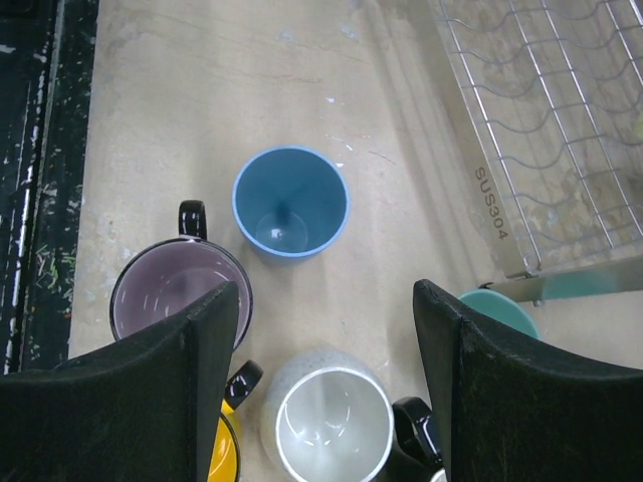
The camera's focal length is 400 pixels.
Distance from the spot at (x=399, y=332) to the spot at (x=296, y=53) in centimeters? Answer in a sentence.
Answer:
The direct distance between the spot at (x=296, y=53) and the spot at (x=399, y=332) works out to 30.0 cm.
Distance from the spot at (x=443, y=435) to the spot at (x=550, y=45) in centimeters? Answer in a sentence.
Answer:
The direct distance between the spot at (x=550, y=45) and the spot at (x=443, y=435) works out to 52.2 cm.
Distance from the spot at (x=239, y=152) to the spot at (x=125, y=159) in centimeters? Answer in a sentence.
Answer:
The direct distance between the spot at (x=125, y=159) and the spot at (x=239, y=152) works out to 10.2 cm.
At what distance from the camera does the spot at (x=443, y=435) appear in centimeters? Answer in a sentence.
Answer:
Along the camera's viewing axis, the spot at (x=443, y=435) is 11.3 cm out.
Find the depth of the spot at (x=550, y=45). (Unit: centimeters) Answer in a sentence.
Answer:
The camera is separated from the spot at (x=550, y=45) by 47.2 cm.
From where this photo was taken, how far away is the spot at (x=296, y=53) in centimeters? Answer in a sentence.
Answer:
The spot at (x=296, y=53) appears at a camera distance of 40.7 cm.
